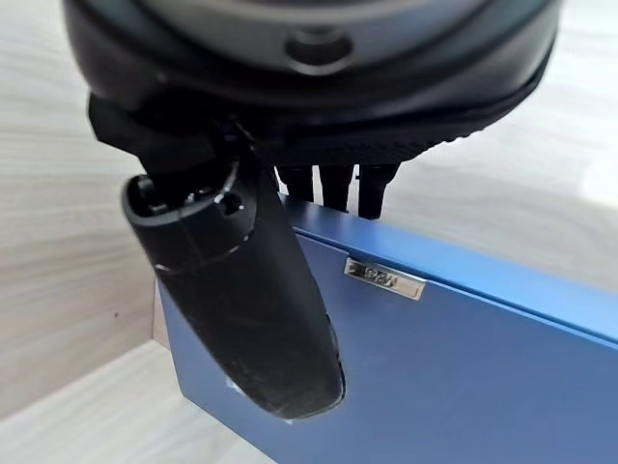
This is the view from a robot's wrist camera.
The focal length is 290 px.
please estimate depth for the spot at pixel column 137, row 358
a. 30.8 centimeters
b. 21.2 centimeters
a.
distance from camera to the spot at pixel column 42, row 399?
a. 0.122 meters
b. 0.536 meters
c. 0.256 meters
c.
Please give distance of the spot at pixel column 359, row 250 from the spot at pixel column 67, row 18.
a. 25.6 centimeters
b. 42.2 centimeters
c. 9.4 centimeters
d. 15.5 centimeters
c.
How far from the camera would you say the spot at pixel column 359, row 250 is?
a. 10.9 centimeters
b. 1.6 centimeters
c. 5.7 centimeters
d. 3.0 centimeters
a.
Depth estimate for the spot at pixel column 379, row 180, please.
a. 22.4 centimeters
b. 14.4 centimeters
b.
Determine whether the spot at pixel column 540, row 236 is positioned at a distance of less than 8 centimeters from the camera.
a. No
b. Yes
a.
